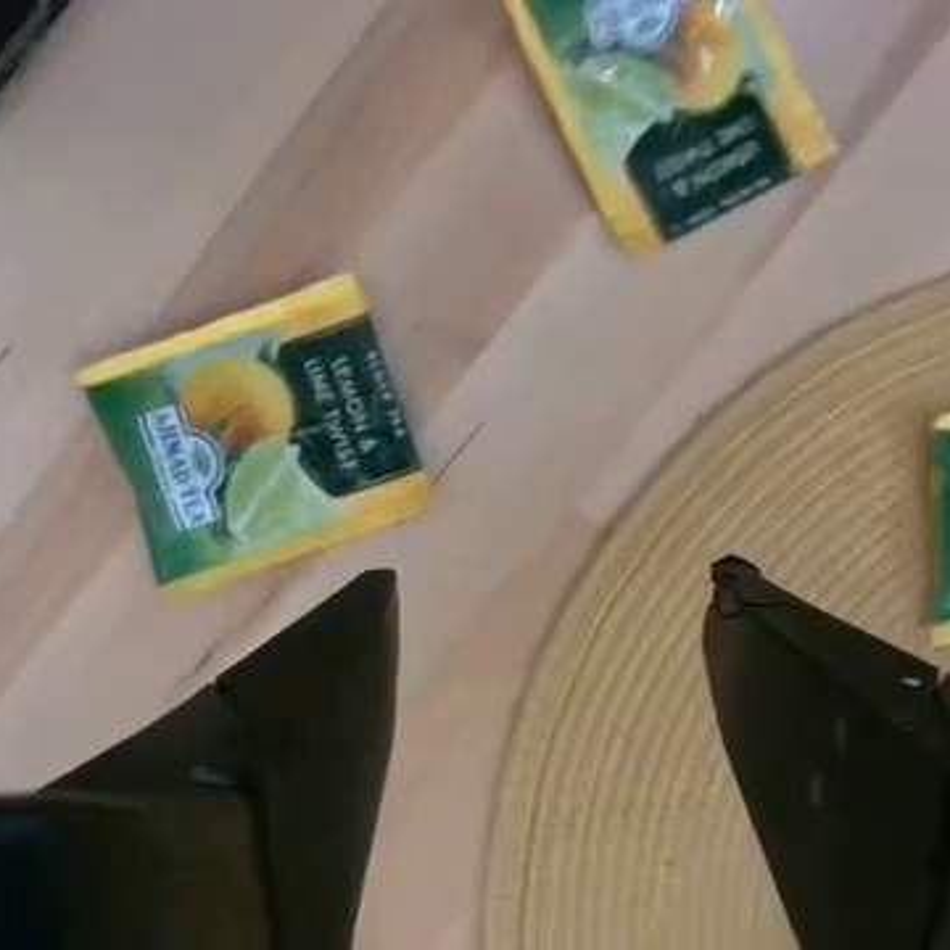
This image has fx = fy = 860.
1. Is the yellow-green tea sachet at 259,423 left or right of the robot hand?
Left
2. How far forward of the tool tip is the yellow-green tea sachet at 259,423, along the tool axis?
11.8 cm
